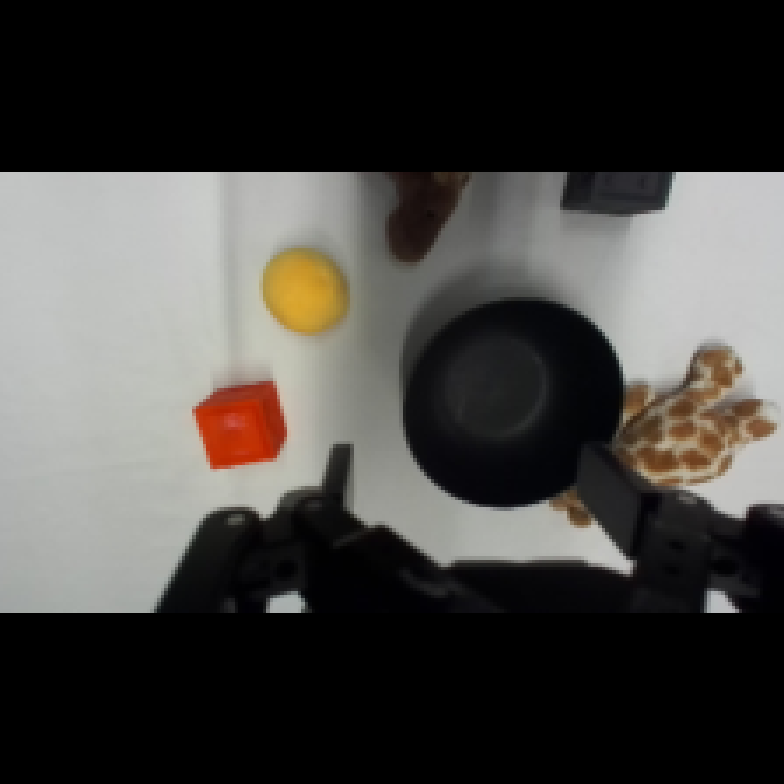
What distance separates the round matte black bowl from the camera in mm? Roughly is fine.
About 392 millimeters.
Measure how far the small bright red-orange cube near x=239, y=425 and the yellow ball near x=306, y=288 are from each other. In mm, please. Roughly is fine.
About 124 millimeters.
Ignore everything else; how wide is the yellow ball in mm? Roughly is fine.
About 62 millimeters.
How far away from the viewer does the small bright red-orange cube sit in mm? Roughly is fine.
About 344 millimeters.
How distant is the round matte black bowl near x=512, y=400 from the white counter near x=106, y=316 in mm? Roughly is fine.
About 367 millimeters.
